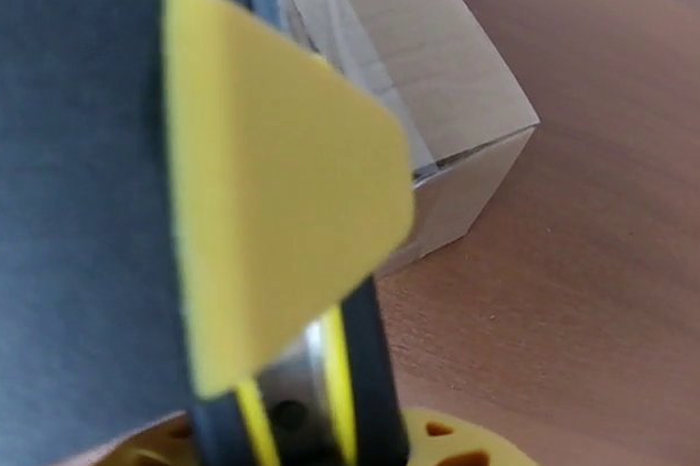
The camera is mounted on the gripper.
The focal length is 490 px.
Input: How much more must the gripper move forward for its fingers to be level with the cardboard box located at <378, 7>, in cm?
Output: Roughly 13.5cm ahead of the tips.
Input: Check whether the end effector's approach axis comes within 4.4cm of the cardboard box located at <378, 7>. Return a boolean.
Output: false
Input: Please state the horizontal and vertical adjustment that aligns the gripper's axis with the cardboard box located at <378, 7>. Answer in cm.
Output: It's 2.9cm to the right and 6.2cm up in the gripper's frame.
